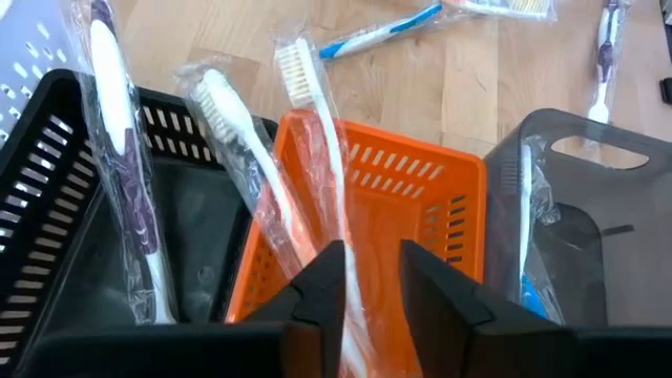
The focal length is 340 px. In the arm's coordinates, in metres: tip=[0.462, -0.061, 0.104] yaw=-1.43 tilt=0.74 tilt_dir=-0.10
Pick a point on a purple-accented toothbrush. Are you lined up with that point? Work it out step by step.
Purple-accented toothbrush: at (607, 35)
Where the gripper would land if lowered straight down: (319, 284)
Error right in the image ≈ 0.259 m
Error up in the image ≈ 0.226 m
Image right, in the arm's axes = (cos(yaw), sin(yaw)) = (cos(-1.43), sin(-1.43)) = (0.140, -0.990)
Image up, in the arm's axes = (-sin(yaw), cos(yaw)) = (0.990, 0.140)
Move = error right × image right + error up × image up = 0.259 × (0.140, -0.990) + 0.226 × (0.990, 0.140) = (0.260, -0.225) m
Target = tip + move = (0.462, -0.061) + (0.260, -0.225) = (0.722, -0.286) m
Distance to move = √(0.260² + (-0.225)²) = 0.344 m
Lined up (within 0.02 m)? 0.344 ≥ 0.02, so no
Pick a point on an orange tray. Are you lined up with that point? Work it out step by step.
Orange tray: at (416, 182)
Where the gripper would land if lowered straight down: (319, 284)
Error right in the image ≈ 0.054 m
Error up in the image ≈ 0.058 m
Image right, in the arm's axes = (cos(yaw), sin(yaw)) = (cos(-1.43), sin(-1.43)) = (0.140, -0.990)
Image up, in the arm's axes = (-sin(yaw), cos(yaw)) = (0.990, 0.140)
Move = error right × image right + error up × image up = 0.054 × (0.140, -0.990) + 0.058 × (0.990, 0.140) = (0.065, -0.045) m
Target = tip + move = (0.462, -0.061) + (0.065, -0.045) = (0.527, -0.106) m
Distance to move = √(0.065² + (-0.045)²) = 0.079 m
Lined up (within 0.02 m)? 0.079 ≥ 0.02, so no
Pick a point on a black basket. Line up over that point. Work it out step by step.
Black basket: at (61, 278)
Where the gripper would land if lowered straight down: (319, 284)
Error right in the image ≈ -0.138 m
Error up in the image ≈ -0.001 m
Image right, in the arm's axes = (cos(yaw), sin(yaw)) = (cos(-1.43), sin(-1.43)) = (0.140, -0.990)
Image up, in the arm's axes = (-sin(yaw), cos(yaw)) = (0.990, 0.140)
Move = error right × image right + error up × image up = -0.138 × (0.140, -0.990) + (-0.001) × (0.990, 0.140) = (-0.020, 0.136) m
Target = tip + move = (0.462, -0.061) + (-0.020, 0.136) = (0.442, 0.075) m
Distance to move = √((-0.020)² + 0.136²) = 0.137 m
Lined up already (within 0.02 m)? 0.137 ≥ 0.02, so no
